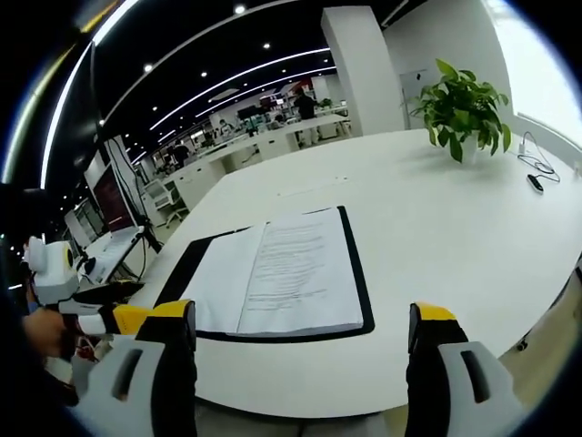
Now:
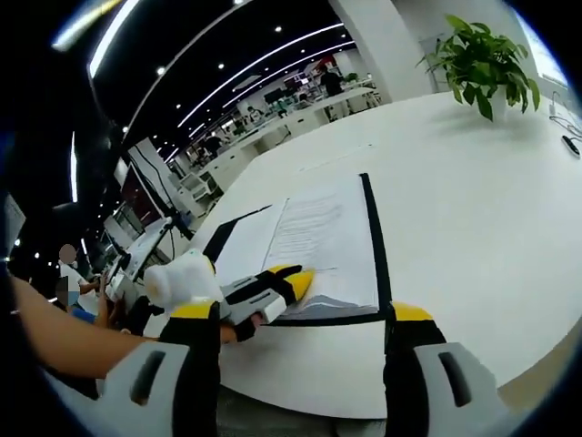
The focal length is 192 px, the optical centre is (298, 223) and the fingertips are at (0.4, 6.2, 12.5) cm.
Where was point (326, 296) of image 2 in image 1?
[310, 316]
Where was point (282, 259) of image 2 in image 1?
[265, 281]
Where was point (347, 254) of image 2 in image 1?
[329, 279]
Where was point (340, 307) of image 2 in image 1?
[325, 325]
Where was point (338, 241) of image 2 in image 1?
[320, 267]
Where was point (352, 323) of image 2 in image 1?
[336, 338]
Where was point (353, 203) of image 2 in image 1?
[333, 234]
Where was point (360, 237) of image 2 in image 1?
[341, 264]
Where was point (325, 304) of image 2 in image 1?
[309, 323]
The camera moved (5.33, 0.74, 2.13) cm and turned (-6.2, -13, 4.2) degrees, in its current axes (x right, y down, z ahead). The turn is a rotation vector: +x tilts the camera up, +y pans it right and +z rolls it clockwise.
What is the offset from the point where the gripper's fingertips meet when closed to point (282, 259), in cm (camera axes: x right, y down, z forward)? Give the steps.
In image 1: (265, 281)
Lens distortion: small
Without the rotation = (265, 281) rotated by (6.2, 13, -4.2) degrees = (313, 259)
Disparity in x = 313 - 282 = 31 px
Pixels from centre = 313 - 298 = 15 px
Depth = (focal length × move right - pixels from centre × move ahead) / disparity = (192 × 5.33 - 15 × 2.13) / 31 = (1023.36 - 31.95) / 31 = 991.41 / 31 = 32.0 cm
Right of the camera = (x - centre x) × depth / focal length = (282 - 298) × 32.0 / 192 = -2.7 cm
Down from the camera = (y - centre y) × depth / focal length = (259 - 223) × 32.0 / 192 = 6.0 cm
From the fingertips = (right, down, depth) - fingertips = (-2.7, 6.0, 32.0) - (0.4, 6.2, 12.5) = (-3.1, -0.2, 19.5) cm
Between the fingers? no
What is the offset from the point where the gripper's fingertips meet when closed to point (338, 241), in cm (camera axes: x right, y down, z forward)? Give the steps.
In image 1: (320, 267)
Lens distortion: small
Without the rotation = (320, 267) rotated by (6.2, 13, -4.2) degrees = (368, 244)
Disparity in x = 368 - 338 = 30 px
Pixels from centre = 368 - 298 = 70 px
Depth = (focal length × move right - pixels from centre × move ahead) / disparity = (192 × 5.33 - 70 × 2.13) / 30 = (1023.36 - 149.1) / 30 = 874.26 / 30 = 29.1 cm
Right of the camera = (x - centre x) × depth / focal length = (338 - 298) × 29.1 / 192 = 6.1 cm
Down from the camera = (y - centre y) × depth / focal length = (241 - 223) × 29.1 / 192 = 2.7 cm
From the fingertips = (right, down, depth) - fingertips = (6.1, 2.7, 29.1) - (0.4, 6.2, 12.5) = (5.7, -3.5, 16.6) cm
Between the fingers? no
